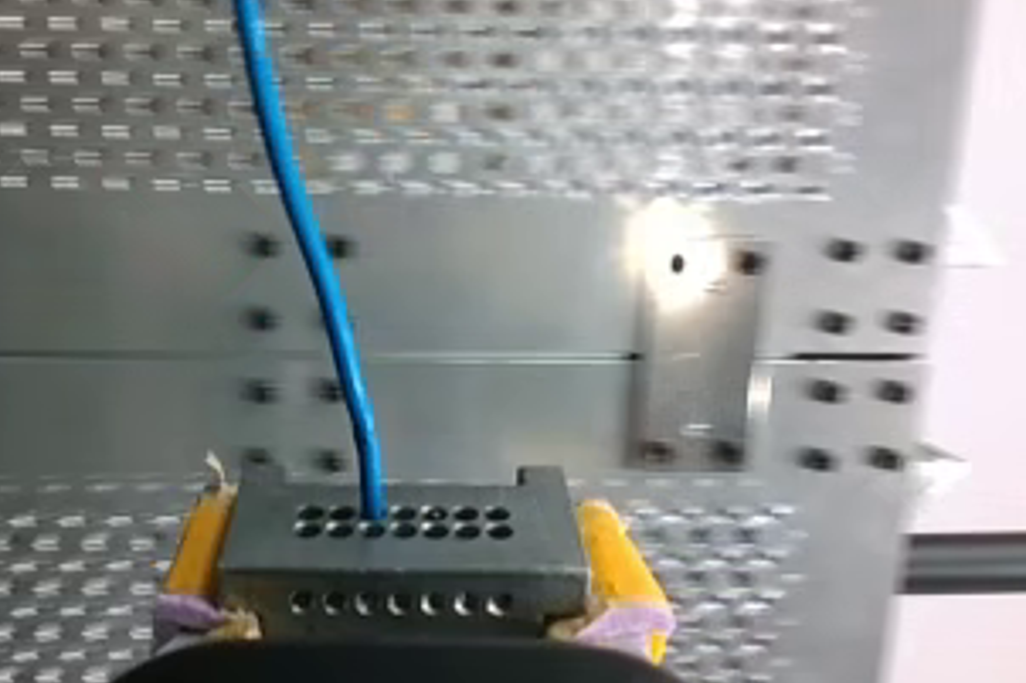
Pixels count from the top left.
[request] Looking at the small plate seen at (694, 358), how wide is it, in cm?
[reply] 5.0 cm
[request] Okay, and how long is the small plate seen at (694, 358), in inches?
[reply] 4.5 in
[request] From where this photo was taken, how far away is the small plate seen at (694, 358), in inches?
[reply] 17.1 in
